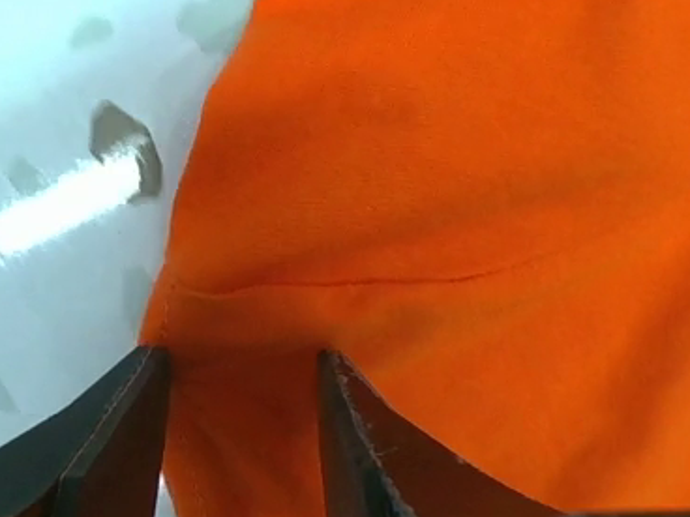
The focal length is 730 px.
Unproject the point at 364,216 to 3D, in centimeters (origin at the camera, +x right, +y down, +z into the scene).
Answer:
(0.3, -0.8, 14.2)

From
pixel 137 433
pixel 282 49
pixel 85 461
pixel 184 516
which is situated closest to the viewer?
pixel 85 461

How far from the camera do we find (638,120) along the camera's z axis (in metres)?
0.144

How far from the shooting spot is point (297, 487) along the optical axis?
0.159 metres

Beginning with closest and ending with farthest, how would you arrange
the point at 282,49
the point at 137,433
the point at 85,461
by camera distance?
the point at 85,461 → the point at 137,433 → the point at 282,49

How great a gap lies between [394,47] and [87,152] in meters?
0.064

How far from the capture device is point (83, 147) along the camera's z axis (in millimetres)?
141

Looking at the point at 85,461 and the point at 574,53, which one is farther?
the point at 574,53

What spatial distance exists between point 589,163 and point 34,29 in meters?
0.111

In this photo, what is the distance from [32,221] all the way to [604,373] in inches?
4.83

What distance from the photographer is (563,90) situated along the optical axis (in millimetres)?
143

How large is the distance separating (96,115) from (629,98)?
0.103 meters

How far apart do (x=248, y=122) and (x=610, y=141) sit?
0.228 feet

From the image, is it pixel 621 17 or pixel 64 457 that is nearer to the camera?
pixel 64 457

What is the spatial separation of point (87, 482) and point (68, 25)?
0.093m

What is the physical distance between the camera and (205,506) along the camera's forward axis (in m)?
0.158

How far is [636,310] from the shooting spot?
0.513 feet

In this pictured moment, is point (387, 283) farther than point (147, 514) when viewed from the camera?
Yes

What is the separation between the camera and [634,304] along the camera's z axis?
0.513 ft

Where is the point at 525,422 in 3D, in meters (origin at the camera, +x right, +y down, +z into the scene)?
(0.038, 0.035, 0.159)

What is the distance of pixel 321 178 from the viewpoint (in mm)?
140

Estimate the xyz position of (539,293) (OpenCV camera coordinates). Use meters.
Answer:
(0.039, 0.007, 0.153)

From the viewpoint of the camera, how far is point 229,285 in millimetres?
143
